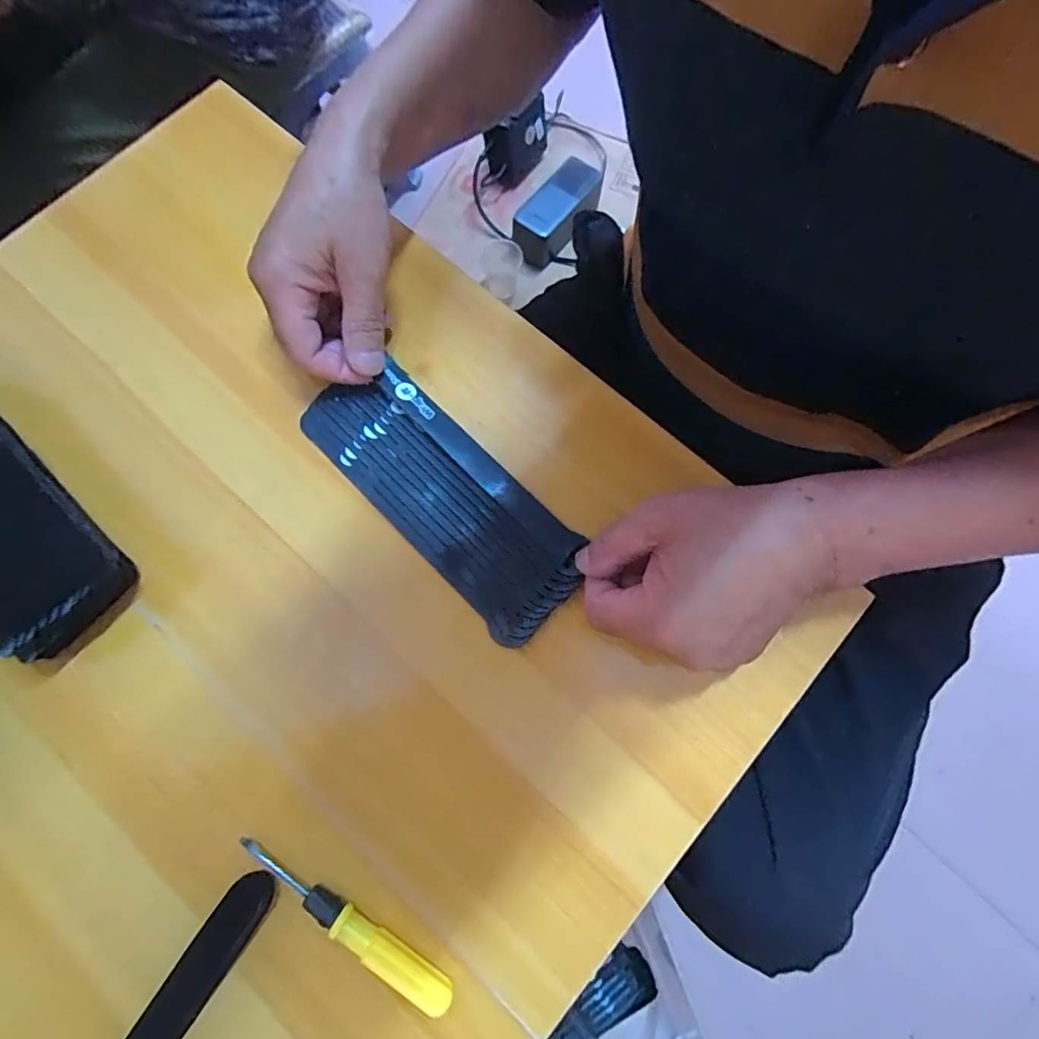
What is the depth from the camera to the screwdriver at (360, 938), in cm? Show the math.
Edges: (240, 840), (450, 1006)
True size across the line of sight ≈ 13.5 cm
Apparent size = √((450 − 240)² + (1006 − 840)²) = 268 px
Focal length ≈ 520 px
Depth = focal length × true size / apparent size = 520 × 13.5 / 268 = 26.2 cm
